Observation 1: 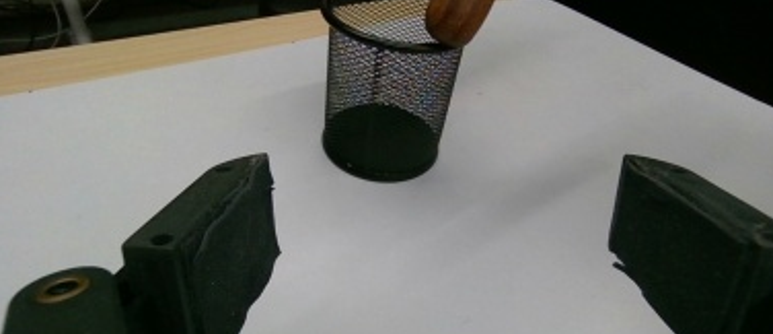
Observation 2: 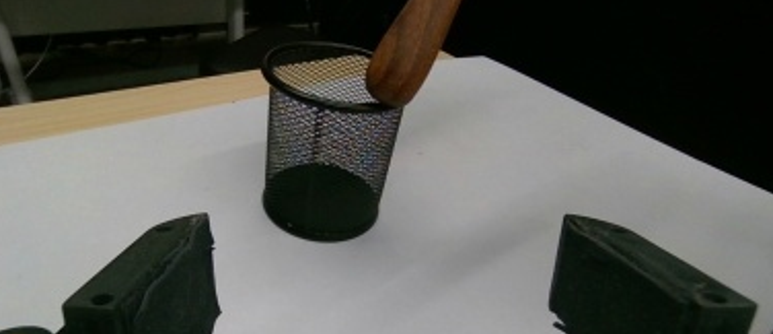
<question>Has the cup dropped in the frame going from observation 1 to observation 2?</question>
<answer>Yes</answer>
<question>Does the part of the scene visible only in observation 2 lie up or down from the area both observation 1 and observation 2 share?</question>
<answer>Up</answer>
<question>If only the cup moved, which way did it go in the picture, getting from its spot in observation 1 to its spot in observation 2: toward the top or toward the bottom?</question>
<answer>Toward the bottom</answer>
